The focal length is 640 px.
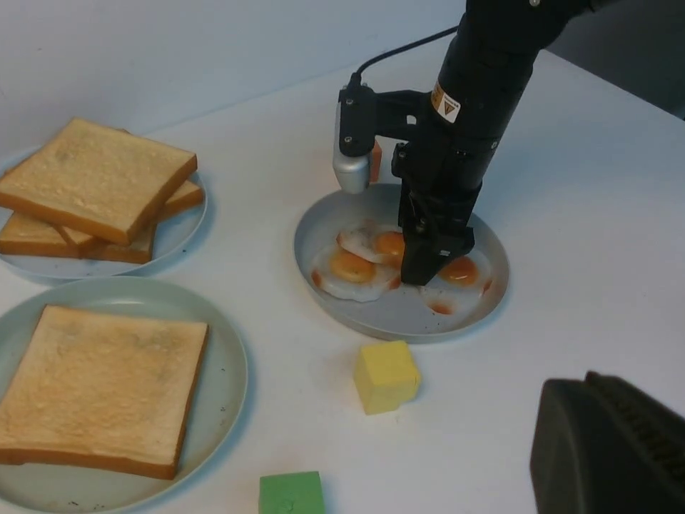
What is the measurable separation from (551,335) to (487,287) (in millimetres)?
64

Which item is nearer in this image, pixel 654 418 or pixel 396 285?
pixel 654 418

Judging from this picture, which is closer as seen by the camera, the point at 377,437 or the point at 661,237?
the point at 377,437

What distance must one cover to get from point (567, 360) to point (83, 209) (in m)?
0.387

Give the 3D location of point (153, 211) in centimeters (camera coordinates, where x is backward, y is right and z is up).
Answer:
(-51.2, -15.1, 3.6)

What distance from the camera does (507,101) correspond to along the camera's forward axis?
1.408 feet

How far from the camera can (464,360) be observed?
490mm

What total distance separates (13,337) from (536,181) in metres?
0.506

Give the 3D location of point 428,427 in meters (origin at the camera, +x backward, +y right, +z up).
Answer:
(-0.443, 0.059, -0.117)

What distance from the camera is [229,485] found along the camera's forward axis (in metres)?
0.395

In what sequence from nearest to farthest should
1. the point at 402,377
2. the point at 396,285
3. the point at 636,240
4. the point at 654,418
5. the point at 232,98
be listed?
the point at 654,418 < the point at 402,377 < the point at 396,285 < the point at 636,240 < the point at 232,98

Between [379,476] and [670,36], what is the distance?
131.0 centimetres

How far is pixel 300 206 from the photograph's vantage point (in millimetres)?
603

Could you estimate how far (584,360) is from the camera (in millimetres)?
504

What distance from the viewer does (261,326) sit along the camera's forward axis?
0.492 m

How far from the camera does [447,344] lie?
0.501 meters

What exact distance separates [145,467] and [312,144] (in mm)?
396

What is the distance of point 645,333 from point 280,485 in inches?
13.30

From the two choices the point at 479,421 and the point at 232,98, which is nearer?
the point at 479,421

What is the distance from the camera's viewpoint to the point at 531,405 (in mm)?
467

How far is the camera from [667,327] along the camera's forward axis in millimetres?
542

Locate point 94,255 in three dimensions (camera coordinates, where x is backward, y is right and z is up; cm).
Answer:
(-50.6, -19.5, 0.1)

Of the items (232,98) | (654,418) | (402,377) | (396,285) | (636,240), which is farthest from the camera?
(232,98)
